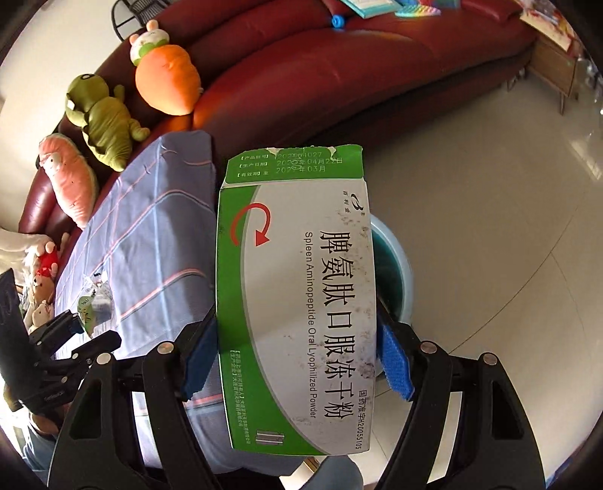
Prompt: Is the gap between the camera and the point at column 300, row 400 smaller than 19 cm?
Response: Yes

Prompt: Looking at this photo, what's the depth of the point at column 164, row 357?
Response: Around 6.5 cm

Prompt: Checking: how far is the point at column 173, row 85 from my camera right now?
Response: Around 59.6 cm

